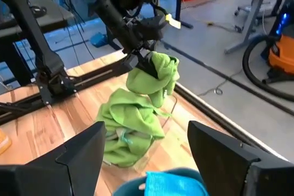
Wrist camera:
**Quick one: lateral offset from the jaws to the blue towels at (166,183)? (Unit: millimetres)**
right: 50

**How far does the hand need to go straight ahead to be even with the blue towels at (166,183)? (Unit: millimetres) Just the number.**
146

